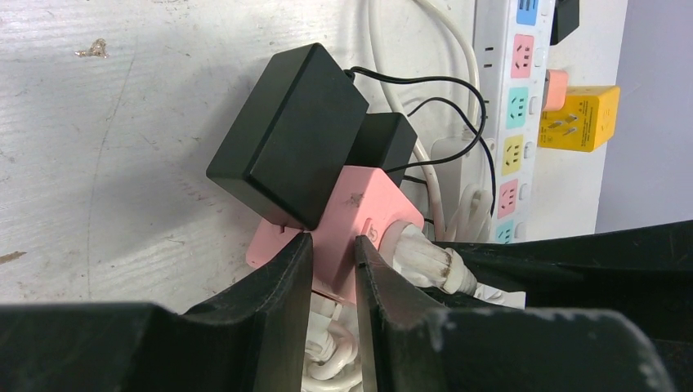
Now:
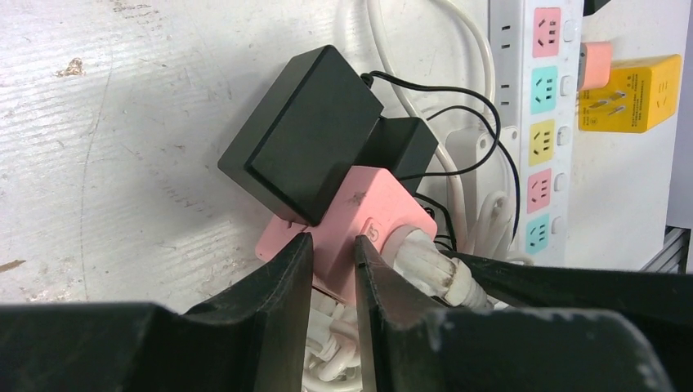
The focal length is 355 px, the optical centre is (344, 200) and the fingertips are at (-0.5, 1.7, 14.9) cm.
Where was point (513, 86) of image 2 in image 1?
[493, 102]
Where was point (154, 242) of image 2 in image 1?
[163, 235]
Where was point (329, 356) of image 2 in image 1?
[328, 355]
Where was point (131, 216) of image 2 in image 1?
[143, 207]
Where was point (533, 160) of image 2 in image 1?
[504, 170]
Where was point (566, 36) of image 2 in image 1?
[536, 61]
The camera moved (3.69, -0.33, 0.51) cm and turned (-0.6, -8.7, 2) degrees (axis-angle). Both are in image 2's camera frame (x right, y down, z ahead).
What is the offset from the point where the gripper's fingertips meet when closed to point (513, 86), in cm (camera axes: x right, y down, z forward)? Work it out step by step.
In image 1: (493, 102)
Lens distortion: small
Corrected for the turn = (493, 102) rotated by (0.6, 8.7, -2) degrees = (558, 83)
Shift in x = 558 - 513 = 45 px
Pixels from centre = 558 - 344 = 214 px
Depth = (focal length * move right - pixels from centre * move ahead) / shift = (355 * 3.69 - 214 * 0.51) / 45 = (1309.95 - 109.14) / 45 = 1200.81 / 45 = 26.7 cm
Right of the camera = (x - centre x) * depth / focal length = (513 - 344) * 26.7 / 355 = 12.7 cm
Down from the camera = (y - centre y) * depth / focal length = (86 - 200) * 26.7 / 355 = -8.6 cm
Offset = (right, down, depth) - fingertips = (12.7, -8.6, 26.7) - (-0.5, 1.7, 14.9) = (13.2, -10.3, 11.8) cm
Is that point where the fingertips would close? no
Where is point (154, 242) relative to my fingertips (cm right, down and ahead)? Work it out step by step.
In image 1: (163, 235)
Lens distortion: small
Corrected for the turn = (163, 235) rotated by (0.6, 8.7, -2) degrees = (228, 234)
Shift in x = 228 - 154 = 74 px
Pixels from centre = 228 - 344 = -116 px
Depth = (focal length * move right - pixels from centre * move ahead) / shift = (355 * 3.69 - (-116) * 0.51) / 74 = (1309.95 - (-59.16)) / 74 = 1369.11 / 74 = 18.5 cm
Right of the camera = (x - centre x) * depth / focal length = (154 - 344) * 18.5 / 355 = -9.9 cm
Down from the camera = (y - centre y) * depth / focal length = (242 - 200) * 18.5 / 355 = 2.2 cm
Offset = (right, down, depth) - fingertips = (-9.9, 2.2, 18.5) - (-0.5, 1.7, 14.9) = (-9.4, 0.5, 3.6) cm
Is that point where the fingertips would close? no
